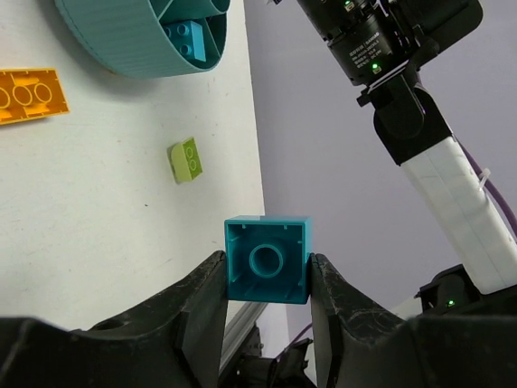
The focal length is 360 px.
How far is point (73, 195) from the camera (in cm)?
29.5
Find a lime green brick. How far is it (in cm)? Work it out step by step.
Pixel: (185, 160)
Opposite edges: (180, 143), (191, 180)
Apparent size = √((191 − 180)² + (180 − 143)²) = 39 px
Real size ≈ 4.6 cm
Distance from the camera = focal length × real size / apparent size = 360 × 4.6 / 39 = 42.5 cm
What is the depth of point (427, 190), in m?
0.359
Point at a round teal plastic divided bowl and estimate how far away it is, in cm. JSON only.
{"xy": [123, 33], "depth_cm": 26.5}
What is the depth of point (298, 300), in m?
0.138
